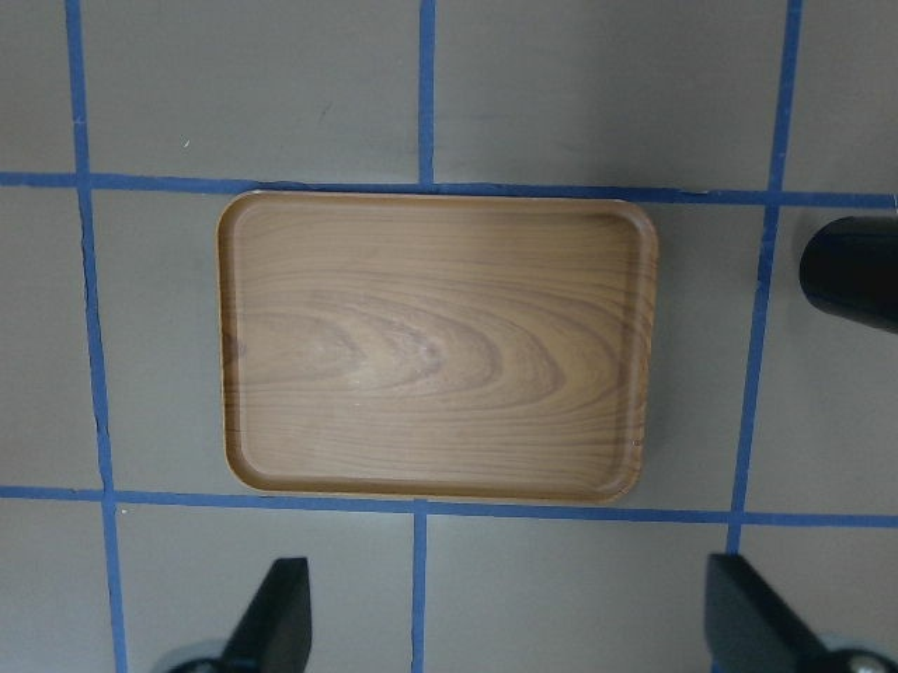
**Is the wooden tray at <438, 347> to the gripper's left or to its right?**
left

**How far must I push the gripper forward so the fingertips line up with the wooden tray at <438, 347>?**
31.9 cm

